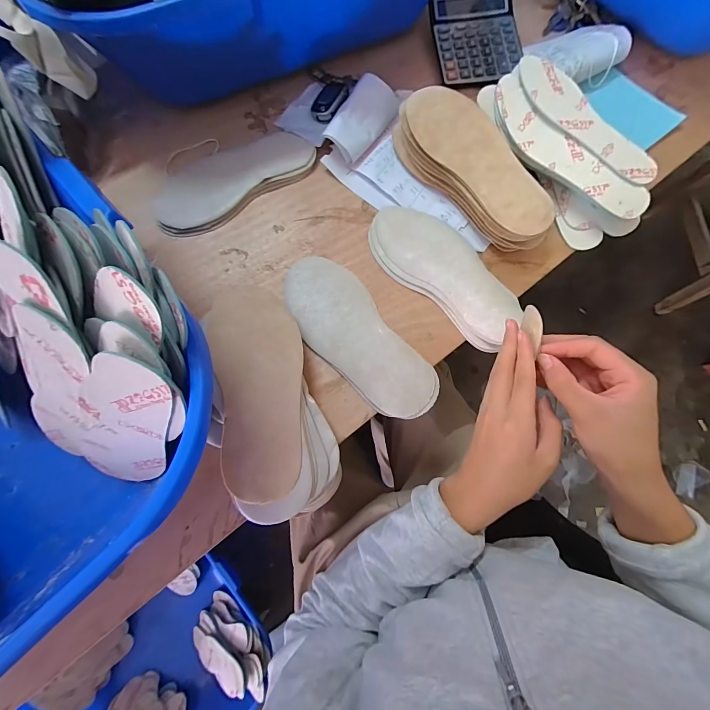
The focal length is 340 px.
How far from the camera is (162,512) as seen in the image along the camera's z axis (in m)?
0.220

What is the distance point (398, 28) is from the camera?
0.529 metres

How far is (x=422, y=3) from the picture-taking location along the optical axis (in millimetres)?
509

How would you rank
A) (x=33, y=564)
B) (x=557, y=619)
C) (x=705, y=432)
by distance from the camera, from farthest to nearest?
(x=705, y=432), (x=33, y=564), (x=557, y=619)

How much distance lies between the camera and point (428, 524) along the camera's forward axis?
292mm

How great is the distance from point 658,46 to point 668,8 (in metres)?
0.048

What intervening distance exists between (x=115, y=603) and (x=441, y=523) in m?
0.365

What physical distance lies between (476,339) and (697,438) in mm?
1081

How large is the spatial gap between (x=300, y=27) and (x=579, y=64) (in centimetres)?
39.4

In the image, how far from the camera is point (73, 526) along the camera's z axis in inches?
15.40

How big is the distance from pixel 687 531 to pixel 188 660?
118.1 cm

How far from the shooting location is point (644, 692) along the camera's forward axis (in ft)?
0.566

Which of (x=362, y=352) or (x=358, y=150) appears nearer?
(x=362, y=352)

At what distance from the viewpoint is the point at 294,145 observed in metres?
0.485

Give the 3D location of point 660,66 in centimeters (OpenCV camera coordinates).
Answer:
(47.2, -44.7, 52.1)

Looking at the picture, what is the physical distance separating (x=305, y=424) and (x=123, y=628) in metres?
1.048

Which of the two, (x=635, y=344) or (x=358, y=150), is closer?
(x=358, y=150)

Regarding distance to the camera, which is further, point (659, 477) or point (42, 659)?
point (42, 659)

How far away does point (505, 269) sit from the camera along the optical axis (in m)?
0.443

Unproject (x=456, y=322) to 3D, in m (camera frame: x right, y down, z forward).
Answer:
(0.127, -0.041, 0.419)

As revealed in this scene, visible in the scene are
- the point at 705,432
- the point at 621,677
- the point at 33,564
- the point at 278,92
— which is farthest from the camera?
the point at 705,432

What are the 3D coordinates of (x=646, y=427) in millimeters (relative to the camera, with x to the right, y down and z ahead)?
(219, 54, 253)

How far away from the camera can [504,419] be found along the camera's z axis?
277 mm
